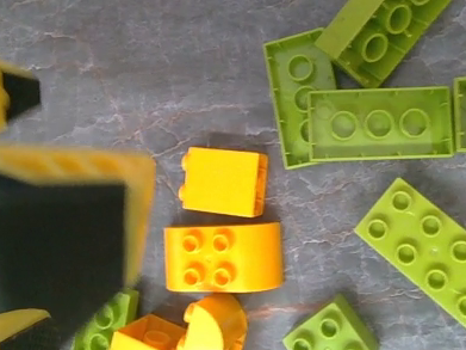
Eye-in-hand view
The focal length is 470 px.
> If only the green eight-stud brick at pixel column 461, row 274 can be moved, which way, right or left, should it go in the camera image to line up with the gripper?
Left.
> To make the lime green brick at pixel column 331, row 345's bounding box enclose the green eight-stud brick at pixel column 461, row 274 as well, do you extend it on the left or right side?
Right.
